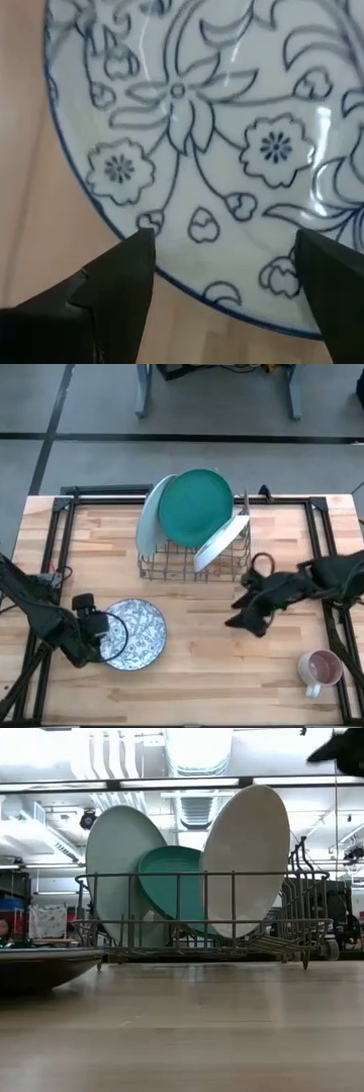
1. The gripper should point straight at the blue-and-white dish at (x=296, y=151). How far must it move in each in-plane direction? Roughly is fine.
Jog 2 cm to the right and 3 cm up.
